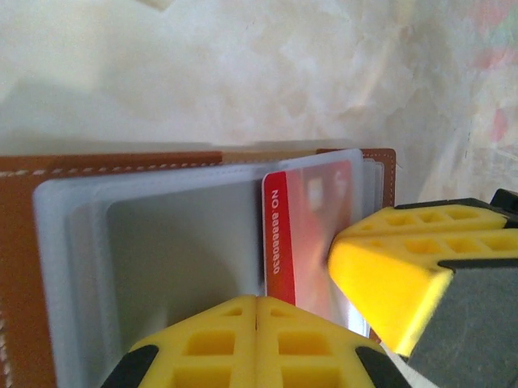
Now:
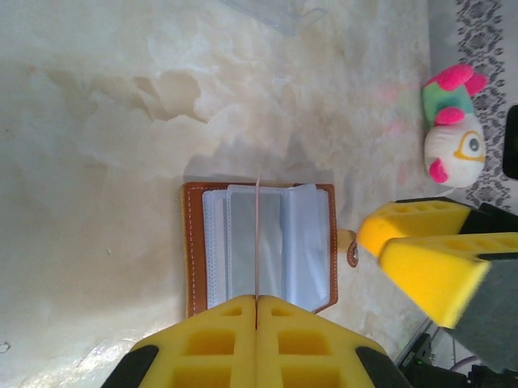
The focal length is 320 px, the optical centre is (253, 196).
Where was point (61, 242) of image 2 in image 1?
out of view
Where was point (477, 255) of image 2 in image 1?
moved
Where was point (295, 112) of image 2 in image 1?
[361, 12]
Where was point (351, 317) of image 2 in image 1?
hidden
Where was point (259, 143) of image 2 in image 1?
[286, 65]
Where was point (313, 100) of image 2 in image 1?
out of view
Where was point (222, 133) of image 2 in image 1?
[204, 38]
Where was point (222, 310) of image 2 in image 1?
on the gripper
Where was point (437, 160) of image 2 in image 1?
out of view
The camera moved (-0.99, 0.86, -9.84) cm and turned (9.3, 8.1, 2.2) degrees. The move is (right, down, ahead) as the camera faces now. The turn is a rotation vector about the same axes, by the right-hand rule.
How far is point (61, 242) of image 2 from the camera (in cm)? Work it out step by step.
Match in image 1: out of view, so can't triangulate
Estimated depth ≈ 12.4 cm
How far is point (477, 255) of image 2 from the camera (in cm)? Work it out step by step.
Match in image 1: it moved, so can't triangulate
Estimated depth ≈ 12.7 cm
